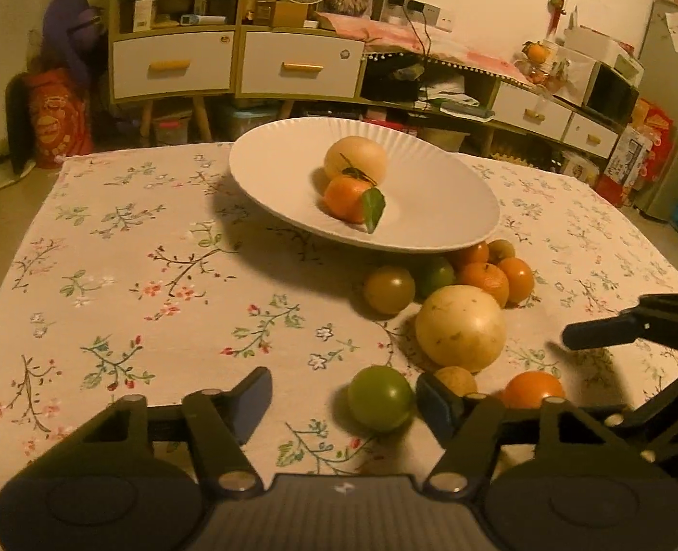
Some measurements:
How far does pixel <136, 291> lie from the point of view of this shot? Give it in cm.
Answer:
That's 18.4 centimetres.
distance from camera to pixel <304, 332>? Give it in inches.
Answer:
The camera is 7.5 inches from pixel <304, 332>.
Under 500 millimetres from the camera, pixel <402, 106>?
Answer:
no
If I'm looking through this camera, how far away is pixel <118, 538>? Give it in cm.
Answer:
It's 3.5 centimetres away.
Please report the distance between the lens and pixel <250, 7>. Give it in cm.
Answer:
85.0 centimetres from the camera.
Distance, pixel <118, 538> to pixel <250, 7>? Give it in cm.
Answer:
Estimated: 121.4 centimetres.
